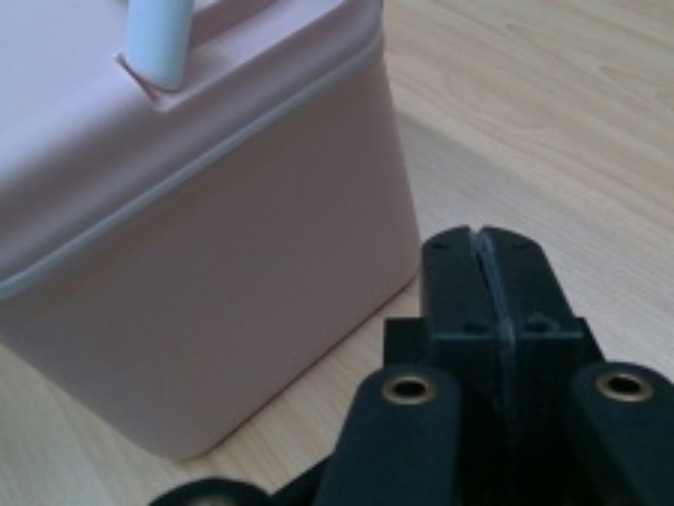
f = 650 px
Prompt: Give a pixel on the box, and its distance along the optical axis in meters.
Response: [88, 157], 0.17 m

Prompt: I'd like the distance from the camera to the spot at pixel [142, 67]. Roughly is fine.
Response: roughly 0.18 m

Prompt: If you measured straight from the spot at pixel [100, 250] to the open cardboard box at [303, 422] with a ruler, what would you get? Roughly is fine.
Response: open cardboard box not found

Prompt: Is the spot at pixel [579, 139] more in the foreground than the spot at pixel [70, 244]? Reply YES or NO.
Response: NO

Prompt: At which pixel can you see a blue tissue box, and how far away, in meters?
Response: not visible

